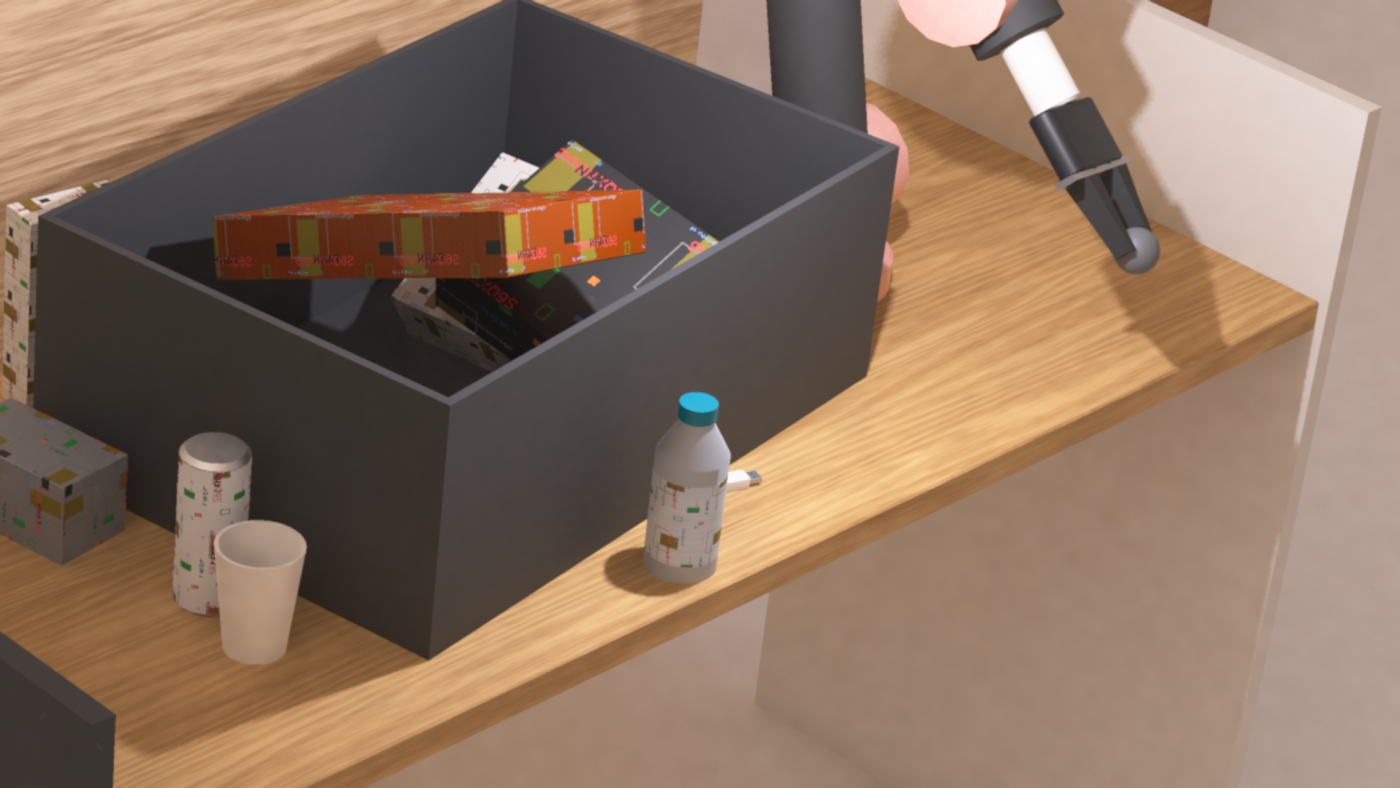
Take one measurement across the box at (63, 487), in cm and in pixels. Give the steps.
Physical size ≈ 11.2 cm
Opposite edges: (63, 564), (64, 424)
Size in the image = √((64 - 63)² + (564 - 424)²) = 140 px
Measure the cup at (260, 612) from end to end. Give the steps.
Physical size ≈ 10.6 cm
Opposite edges: (260, 520), (260, 664)
Size in the image = 664 - 520 = 144 px
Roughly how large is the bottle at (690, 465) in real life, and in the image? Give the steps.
Physical size ≈ 15.3 cm
Opposite edges: (676, 582), (700, 393)
Size in the image = √((700 - 676)² + (582 - 393)²) = 191 px
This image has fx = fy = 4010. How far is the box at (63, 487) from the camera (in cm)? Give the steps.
Distance = focal length · physical size / size in the image = 4010 · 11.2 / 140 = 320.8 cm
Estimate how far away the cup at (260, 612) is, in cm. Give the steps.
Distance = focal length · physical size / size in the image = 4010 · 10.6 / 144 = 295.2 cm
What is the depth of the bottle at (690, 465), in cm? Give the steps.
Distance = focal length · physical size / size in the image = 4010 · 15.3 / 191 = 321.2 cm
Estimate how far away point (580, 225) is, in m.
3.09
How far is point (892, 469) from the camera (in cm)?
329.1
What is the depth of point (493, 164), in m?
3.41
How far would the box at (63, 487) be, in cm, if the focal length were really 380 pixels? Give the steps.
Distance = focal length · physical size / size in the image = 380 · 11.2 / 140 = 30.4 cm
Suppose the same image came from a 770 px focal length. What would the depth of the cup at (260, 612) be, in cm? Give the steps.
Distance = focal length · physical size / size in the image = 770 · 10.6 / 144 = 56.7 cm
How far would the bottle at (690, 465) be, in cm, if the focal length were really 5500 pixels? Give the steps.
Distance = focal length · physical size / size in the image = 5500 · 15.3 / 191 = 440.6 cm
